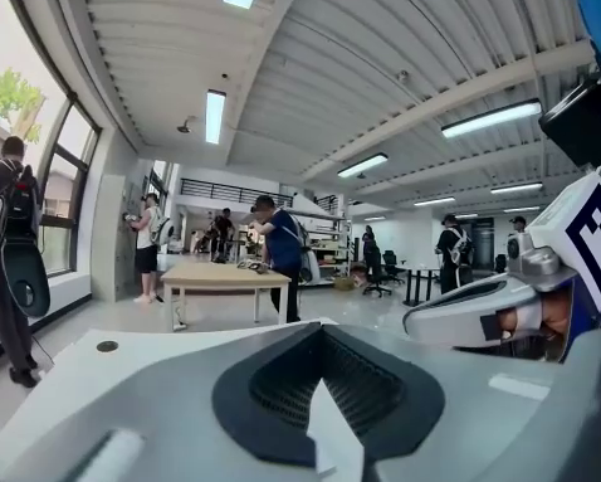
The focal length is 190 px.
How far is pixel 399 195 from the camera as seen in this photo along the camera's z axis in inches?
192.78

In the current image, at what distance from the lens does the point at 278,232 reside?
2.037 metres

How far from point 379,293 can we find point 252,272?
3.354 meters

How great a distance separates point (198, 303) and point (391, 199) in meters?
5.347

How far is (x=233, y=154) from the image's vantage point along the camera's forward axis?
12.725 feet

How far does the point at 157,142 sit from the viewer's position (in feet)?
10.782

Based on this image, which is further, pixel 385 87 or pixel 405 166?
pixel 405 166

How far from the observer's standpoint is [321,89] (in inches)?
74.43

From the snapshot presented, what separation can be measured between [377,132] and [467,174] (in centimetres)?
281.1

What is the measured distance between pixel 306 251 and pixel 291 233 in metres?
0.292

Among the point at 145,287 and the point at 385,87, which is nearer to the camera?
the point at 385,87

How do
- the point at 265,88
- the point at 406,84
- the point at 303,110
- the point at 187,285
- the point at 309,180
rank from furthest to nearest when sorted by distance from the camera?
the point at 309,180 → the point at 303,110 → the point at 265,88 → the point at 406,84 → the point at 187,285

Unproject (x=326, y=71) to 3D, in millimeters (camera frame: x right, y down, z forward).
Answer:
(243, -1837, 1583)

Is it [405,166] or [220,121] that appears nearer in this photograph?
[220,121]

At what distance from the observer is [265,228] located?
200.6cm

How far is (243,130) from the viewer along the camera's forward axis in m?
2.843

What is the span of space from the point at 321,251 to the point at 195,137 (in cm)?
382.5

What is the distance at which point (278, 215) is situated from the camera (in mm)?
2055

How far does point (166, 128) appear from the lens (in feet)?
9.146

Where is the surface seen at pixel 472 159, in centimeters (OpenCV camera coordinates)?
(335.5, -159.3, 264.6)

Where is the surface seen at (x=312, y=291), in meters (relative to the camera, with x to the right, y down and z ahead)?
(0.270, 1.184, 4.343)

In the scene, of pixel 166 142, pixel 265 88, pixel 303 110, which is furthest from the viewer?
pixel 166 142

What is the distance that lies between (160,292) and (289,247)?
2.759m
